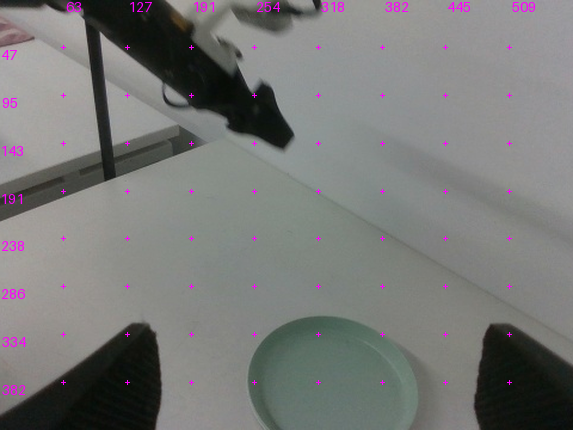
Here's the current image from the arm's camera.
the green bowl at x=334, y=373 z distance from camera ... 61 cm
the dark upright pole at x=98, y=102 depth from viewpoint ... 83 cm
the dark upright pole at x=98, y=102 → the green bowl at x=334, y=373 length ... 54 cm
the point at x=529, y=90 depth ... 59 cm
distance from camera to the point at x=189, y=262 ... 75 cm
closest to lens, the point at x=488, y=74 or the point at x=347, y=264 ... the point at x=488, y=74
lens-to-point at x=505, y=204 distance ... 68 cm
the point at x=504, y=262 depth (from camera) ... 71 cm
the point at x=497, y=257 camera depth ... 72 cm
